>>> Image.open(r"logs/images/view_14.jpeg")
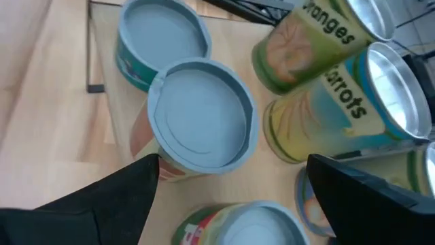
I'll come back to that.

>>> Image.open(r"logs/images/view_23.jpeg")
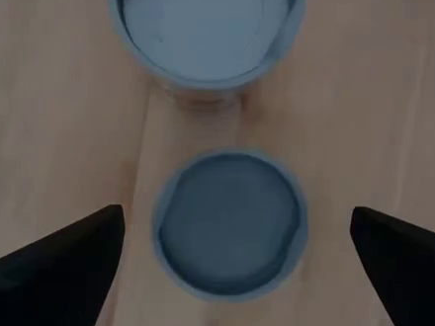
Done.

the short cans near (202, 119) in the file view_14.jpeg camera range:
118 mm
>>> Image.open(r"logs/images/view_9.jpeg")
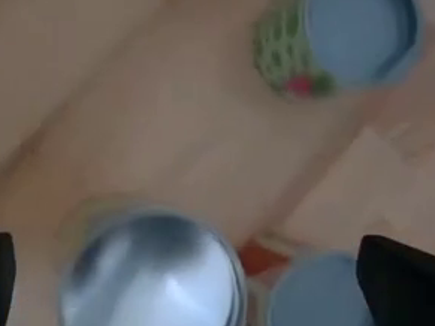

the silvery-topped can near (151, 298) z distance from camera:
169 mm
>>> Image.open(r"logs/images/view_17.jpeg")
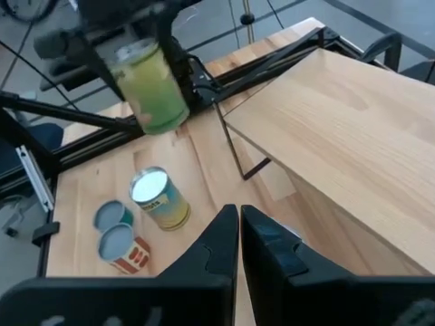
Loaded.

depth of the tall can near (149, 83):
330 mm
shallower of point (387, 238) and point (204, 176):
point (387, 238)
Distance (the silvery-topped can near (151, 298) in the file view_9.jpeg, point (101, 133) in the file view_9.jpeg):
117 mm
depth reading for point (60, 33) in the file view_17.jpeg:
297 mm
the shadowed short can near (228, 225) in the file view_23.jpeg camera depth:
145 mm
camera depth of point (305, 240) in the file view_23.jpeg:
144 mm
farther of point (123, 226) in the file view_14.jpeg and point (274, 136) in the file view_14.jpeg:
point (274, 136) in the file view_14.jpeg
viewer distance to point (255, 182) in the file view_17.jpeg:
521 mm
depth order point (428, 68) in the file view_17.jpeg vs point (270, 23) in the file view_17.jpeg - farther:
point (270, 23) in the file view_17.jpeg
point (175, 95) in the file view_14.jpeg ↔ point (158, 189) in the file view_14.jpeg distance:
69 mm
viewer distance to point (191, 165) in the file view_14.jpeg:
101 mm
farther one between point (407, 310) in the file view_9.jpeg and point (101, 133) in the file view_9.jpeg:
point (101, 133) in the file view_9.jpeg
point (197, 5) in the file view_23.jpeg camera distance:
116 mm
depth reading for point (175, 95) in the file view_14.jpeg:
113 mm
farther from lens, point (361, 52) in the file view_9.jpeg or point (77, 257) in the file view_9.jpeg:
point (361, 52) in the file view_9.jpeg
